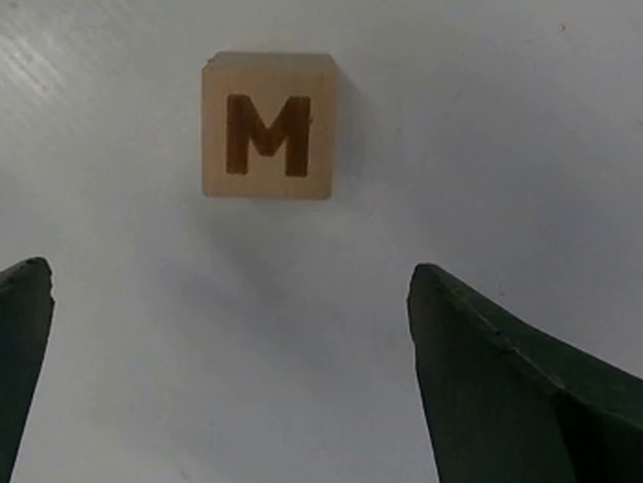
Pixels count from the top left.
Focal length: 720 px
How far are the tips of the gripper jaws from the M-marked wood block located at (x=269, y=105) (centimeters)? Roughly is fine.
4 cm
